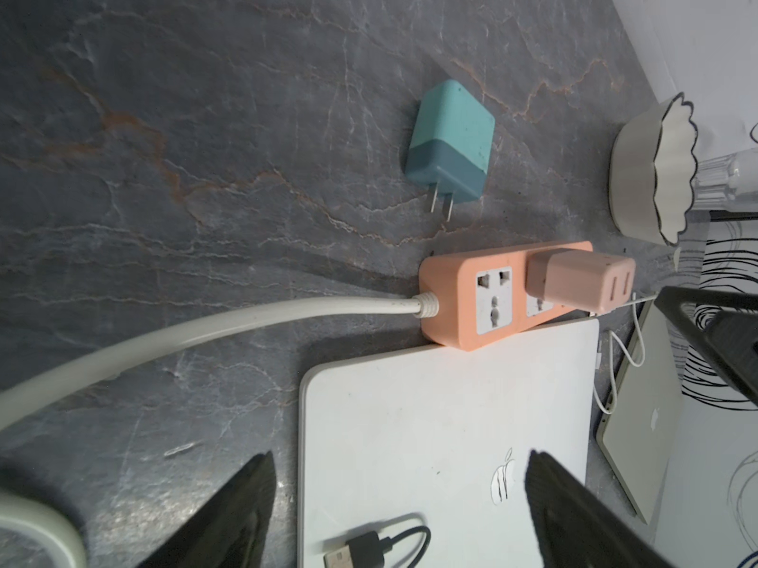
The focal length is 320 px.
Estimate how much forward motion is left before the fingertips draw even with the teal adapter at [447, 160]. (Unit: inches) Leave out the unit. 4
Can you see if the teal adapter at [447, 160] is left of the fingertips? no
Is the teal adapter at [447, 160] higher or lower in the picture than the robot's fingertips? higher
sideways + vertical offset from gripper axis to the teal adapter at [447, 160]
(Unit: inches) 1 right, then 3 up
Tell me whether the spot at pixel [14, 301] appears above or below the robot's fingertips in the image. above
